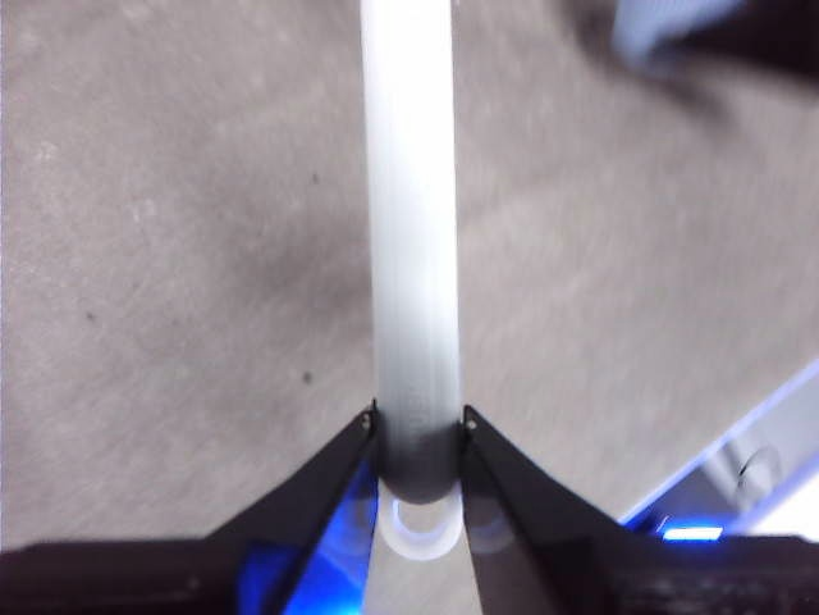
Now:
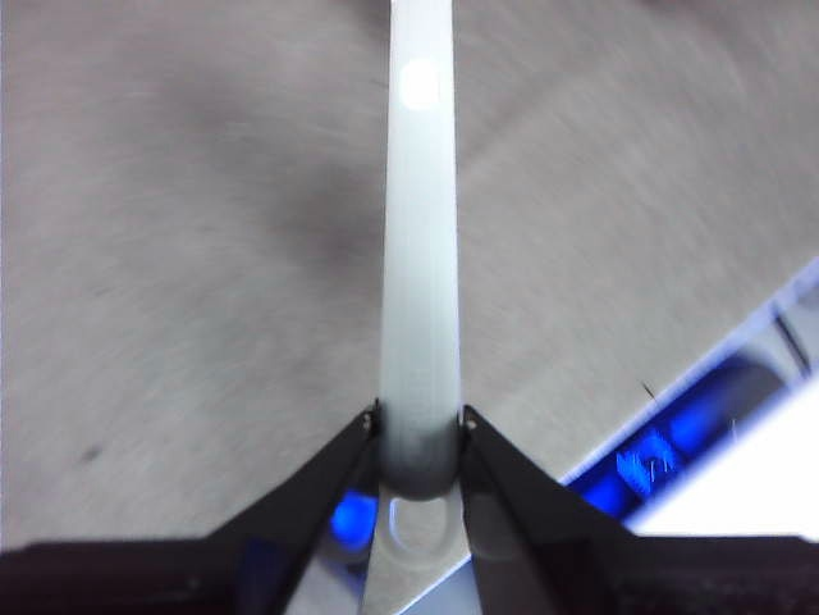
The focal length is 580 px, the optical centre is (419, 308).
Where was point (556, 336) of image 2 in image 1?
hidden
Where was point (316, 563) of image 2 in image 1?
on the gripper
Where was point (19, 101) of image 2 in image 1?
out of view
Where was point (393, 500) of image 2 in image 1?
moved
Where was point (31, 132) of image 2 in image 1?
out of view
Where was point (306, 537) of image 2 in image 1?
on the gripper
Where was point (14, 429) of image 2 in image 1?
out of view
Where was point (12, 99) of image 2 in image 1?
out of view
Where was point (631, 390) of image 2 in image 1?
hidden
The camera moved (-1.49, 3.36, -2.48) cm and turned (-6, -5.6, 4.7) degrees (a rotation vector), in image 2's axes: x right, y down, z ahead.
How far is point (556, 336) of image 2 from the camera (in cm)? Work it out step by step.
In image 1: hidden, so can't triangulate
Estimated depth ≈ 32.8 cm
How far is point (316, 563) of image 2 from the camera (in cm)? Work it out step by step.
In image 1: it moves with the camera, so can't triangulate
Estimated depth ≈ 8.2 cm
